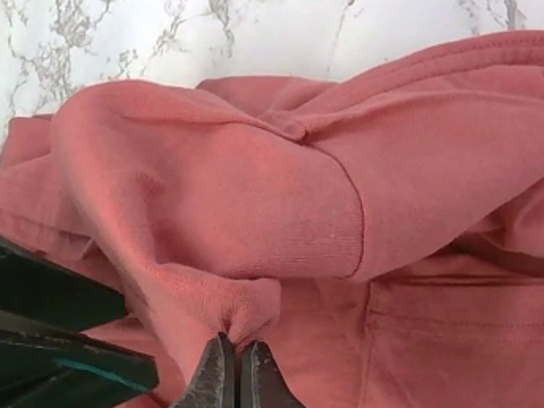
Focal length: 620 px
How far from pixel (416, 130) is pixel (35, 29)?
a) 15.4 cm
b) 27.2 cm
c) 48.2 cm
b

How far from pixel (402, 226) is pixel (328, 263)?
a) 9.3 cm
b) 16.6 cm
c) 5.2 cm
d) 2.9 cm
d

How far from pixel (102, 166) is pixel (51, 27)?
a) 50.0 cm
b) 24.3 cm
b

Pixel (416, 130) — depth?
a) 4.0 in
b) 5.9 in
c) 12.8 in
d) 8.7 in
d

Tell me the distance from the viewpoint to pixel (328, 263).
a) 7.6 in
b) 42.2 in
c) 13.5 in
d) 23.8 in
a

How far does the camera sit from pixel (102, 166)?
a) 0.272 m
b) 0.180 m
b

